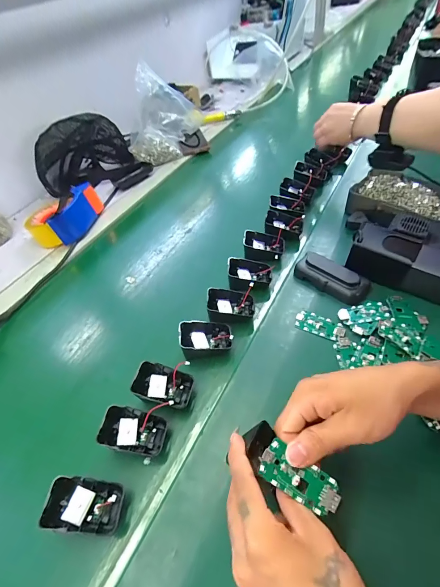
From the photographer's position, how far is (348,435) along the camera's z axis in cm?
25.1

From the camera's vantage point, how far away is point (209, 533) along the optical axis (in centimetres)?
30.2

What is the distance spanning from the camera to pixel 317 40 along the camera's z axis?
156.3 centimetres

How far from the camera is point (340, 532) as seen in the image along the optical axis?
11.14 inches

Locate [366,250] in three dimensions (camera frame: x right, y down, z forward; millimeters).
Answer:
(208, -61, 448)

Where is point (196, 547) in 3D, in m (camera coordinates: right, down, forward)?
(-0.021, 0.235, 0.293)

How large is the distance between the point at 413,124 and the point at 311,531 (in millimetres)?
519

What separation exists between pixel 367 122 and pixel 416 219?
0.214 metres

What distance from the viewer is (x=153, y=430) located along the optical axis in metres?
0.356

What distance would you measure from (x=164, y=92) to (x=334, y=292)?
0.648 meters

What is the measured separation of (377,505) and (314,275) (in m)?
0.287

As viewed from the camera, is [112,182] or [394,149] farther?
[112,182]

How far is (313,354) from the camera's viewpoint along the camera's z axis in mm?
405

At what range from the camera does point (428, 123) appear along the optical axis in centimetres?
44.4

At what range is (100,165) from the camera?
891 millimetres

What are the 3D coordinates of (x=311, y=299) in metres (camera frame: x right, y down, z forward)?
(0.136, 0.009, 0.466)

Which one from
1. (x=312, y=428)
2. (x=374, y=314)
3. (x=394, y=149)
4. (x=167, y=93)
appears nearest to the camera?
(x=312, y=428)

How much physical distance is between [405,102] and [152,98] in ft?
1.912

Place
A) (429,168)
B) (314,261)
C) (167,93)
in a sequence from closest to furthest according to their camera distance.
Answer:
(314,261) < (429,168) < (167,93)

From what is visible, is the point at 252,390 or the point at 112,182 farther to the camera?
the point at 112,182

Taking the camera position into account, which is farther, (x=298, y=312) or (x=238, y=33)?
(x=238, y=33)

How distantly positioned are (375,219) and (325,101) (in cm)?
99.7

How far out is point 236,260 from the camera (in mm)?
500
